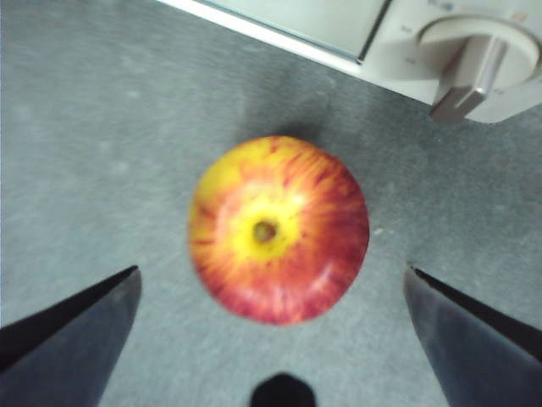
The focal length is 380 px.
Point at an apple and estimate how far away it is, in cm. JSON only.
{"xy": [279, 222], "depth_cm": 13.4}
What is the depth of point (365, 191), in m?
0.192
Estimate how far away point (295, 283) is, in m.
0.133
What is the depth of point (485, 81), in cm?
10.6
